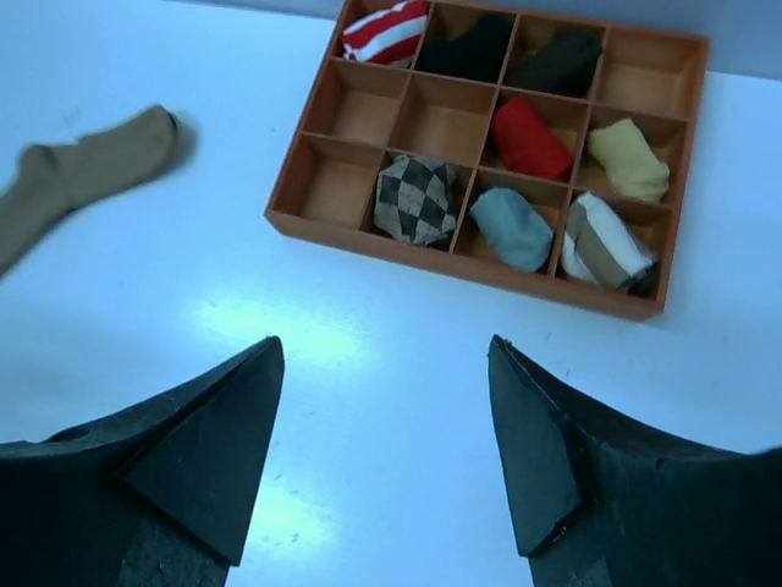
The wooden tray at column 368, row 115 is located 40 cm from the end effector's fingertips.
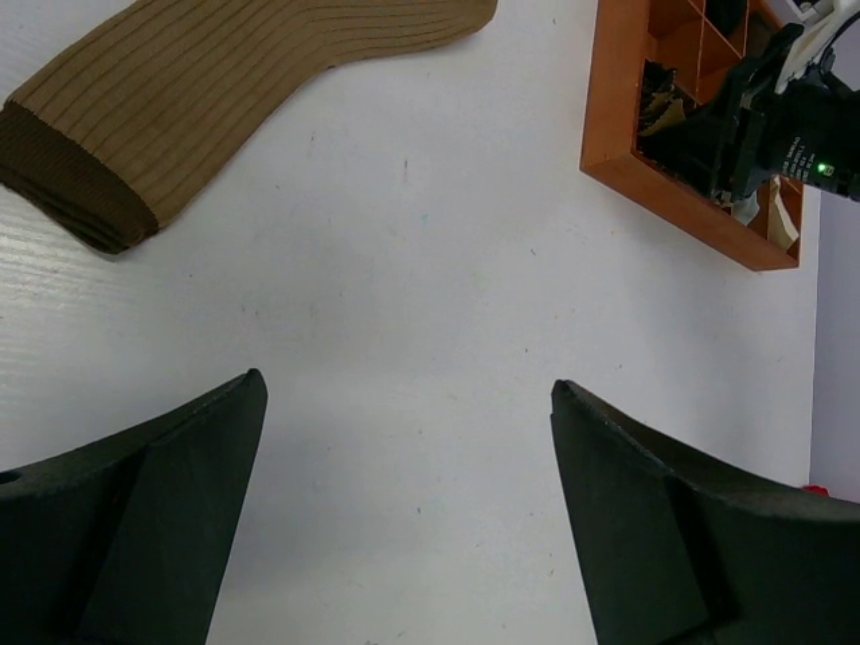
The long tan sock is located 19 cm from the end effector's fingertips.
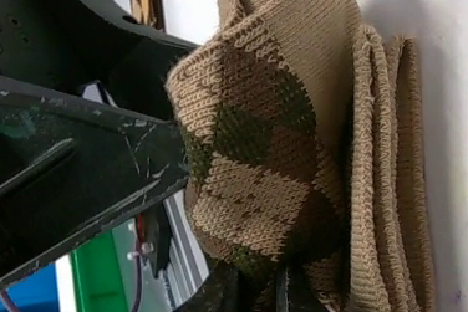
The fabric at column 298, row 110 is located 5 cm from the end effector's fingertips.
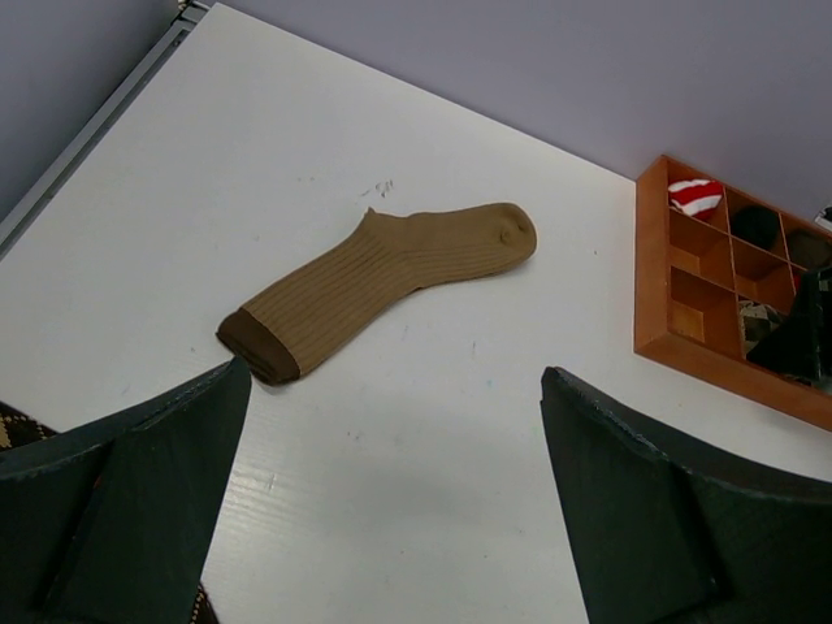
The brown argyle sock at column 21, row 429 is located 31 cm from the end effector's fingertips.
